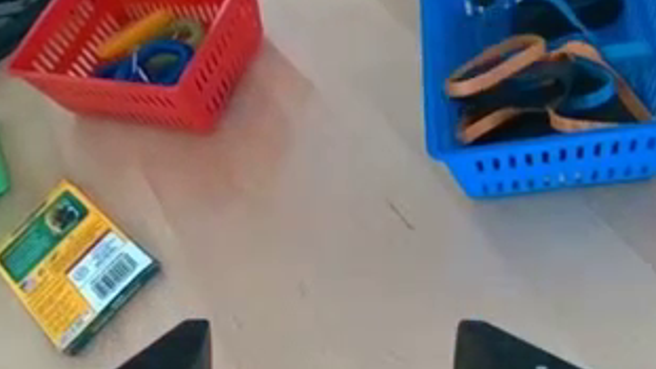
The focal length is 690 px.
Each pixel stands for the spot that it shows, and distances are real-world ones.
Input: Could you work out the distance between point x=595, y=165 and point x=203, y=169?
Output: about 22.4cm
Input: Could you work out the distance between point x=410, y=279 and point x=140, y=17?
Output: about 30.2cm
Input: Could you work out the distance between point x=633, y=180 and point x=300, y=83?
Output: about 20.4cm
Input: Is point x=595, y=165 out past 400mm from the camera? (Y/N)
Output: N
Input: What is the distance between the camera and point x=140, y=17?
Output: about 51.1cm
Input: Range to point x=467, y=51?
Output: about 40.8cm
